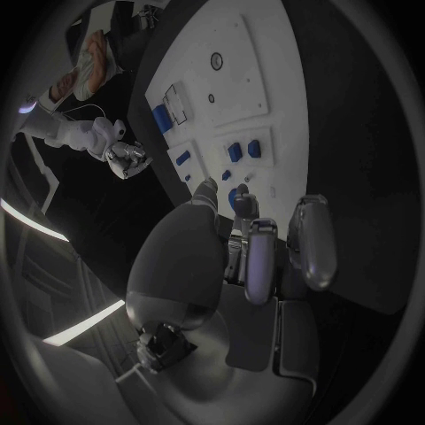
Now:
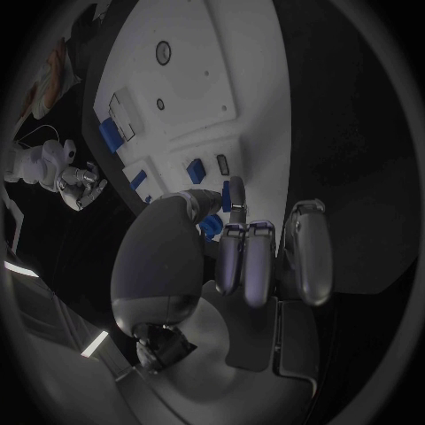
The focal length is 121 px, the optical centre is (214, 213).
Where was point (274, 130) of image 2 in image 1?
[294, 123]
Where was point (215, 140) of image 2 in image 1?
[252, 129]
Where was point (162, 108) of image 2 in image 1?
[212, 101]
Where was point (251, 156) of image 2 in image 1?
[277, 143]
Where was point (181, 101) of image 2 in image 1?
[227, 97]
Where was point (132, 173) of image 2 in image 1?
[176, 153]
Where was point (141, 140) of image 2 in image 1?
[189, 125]
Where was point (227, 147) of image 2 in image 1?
[260, 134]
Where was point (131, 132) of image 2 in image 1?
[183, 117]
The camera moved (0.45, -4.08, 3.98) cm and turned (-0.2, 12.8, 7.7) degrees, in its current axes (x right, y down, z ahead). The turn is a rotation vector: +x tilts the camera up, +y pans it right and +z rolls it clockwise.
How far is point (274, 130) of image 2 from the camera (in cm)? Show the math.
In image 1: (294, 123)
Lens distortion: too large to triangulate
Estimated depth: about 9.7 cm
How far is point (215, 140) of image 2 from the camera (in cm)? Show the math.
In image 1: (252, 129)
Lens distortion: too large to triangulate
Estimated depth: about 12.7 cm
